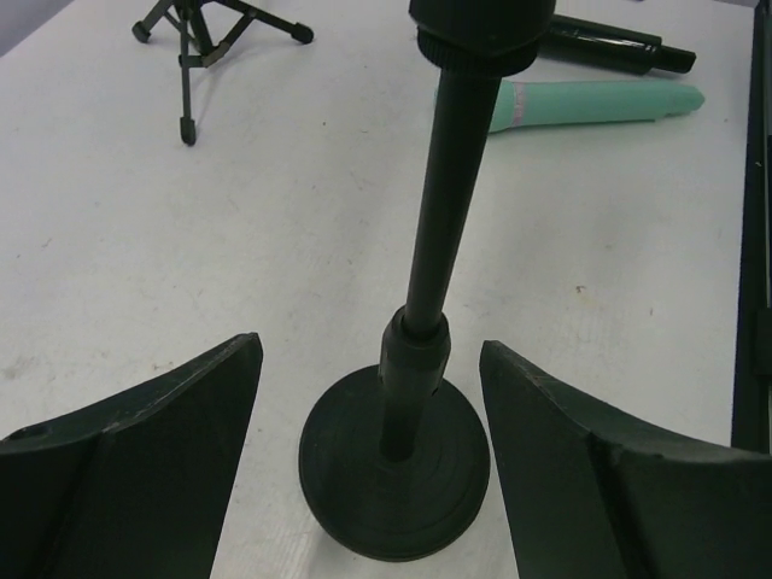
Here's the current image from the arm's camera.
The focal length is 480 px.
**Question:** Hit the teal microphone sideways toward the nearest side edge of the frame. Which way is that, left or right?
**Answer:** right

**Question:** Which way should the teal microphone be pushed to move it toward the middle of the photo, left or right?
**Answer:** left

